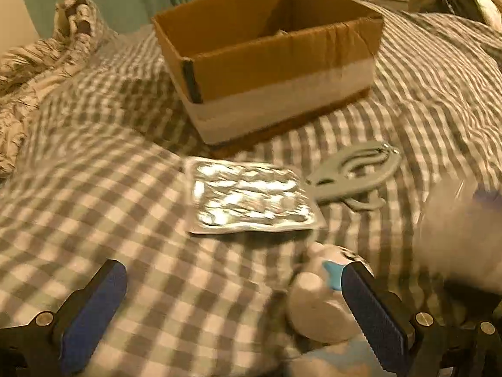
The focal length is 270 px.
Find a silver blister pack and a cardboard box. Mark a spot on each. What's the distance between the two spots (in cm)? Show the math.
Silver blister pack: at (230, 197), depth ≈ 17.8 cm
Cardboard box: at (261, 59), depth ≈ 18.9 cm
Gap across the image ≈ 10.9 cm
Depth gap = 18.9 - 17.8 = 1.1 cm
Total distance = √(gap across the image² + depth gap²) = √(10.9² + 1.1²) = 11.0 cm
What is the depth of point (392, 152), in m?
0.216
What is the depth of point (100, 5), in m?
0.850
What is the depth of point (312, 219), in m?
0.182
